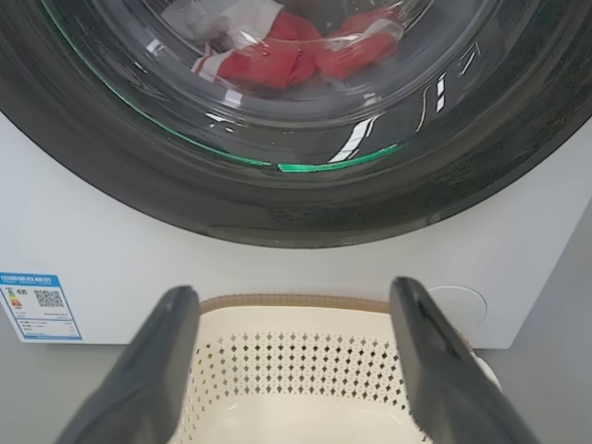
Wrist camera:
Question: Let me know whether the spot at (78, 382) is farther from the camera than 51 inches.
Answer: no

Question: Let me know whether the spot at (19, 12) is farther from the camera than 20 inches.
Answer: no

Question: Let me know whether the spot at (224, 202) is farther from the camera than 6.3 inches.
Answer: yes

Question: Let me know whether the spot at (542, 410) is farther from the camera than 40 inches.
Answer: no

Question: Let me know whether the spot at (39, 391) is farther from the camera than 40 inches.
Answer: no

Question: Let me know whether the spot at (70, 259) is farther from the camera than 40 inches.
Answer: no

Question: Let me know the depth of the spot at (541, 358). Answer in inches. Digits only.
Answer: 23.5

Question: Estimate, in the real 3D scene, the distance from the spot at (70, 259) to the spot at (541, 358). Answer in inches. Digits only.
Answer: 21.7

